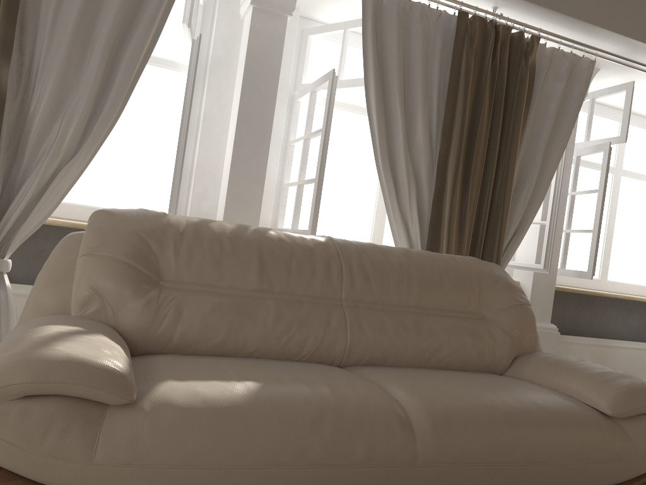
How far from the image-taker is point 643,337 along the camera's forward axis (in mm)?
4643

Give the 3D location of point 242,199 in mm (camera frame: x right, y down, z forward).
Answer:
(-437, -235, 3038)

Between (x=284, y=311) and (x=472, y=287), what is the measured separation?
835 millimetres

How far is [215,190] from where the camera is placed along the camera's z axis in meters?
3.35

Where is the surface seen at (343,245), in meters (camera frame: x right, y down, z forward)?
(0.08, 0.01, 2.18)

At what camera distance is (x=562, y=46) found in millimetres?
3508

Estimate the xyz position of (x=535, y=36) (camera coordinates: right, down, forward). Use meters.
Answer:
(1.20, -1.16, 3.15)

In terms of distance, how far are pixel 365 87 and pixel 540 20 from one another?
3.83ft

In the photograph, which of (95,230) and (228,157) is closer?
(95,230)

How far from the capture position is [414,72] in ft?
9.78

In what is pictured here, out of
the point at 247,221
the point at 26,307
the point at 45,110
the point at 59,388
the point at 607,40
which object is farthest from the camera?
the point at 607,40

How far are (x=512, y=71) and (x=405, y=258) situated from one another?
153 centimetres

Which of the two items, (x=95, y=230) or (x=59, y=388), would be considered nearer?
(x=59, y=388)

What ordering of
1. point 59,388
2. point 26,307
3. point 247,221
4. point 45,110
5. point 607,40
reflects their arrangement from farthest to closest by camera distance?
1. point 607,40
2. point 247,221
3. point 45,110
4. point 26,307
5. point 59,388

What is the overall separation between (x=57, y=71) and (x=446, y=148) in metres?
1.90

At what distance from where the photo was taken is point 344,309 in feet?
6.59

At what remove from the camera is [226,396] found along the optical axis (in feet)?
4.45

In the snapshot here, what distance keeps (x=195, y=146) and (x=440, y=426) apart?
96.4 inches

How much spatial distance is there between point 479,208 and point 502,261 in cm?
36

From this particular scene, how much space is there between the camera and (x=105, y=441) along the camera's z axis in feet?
3.91

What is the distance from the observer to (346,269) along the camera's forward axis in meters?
2.07

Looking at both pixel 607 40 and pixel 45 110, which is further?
pixel 607 40

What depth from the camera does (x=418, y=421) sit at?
1.50m
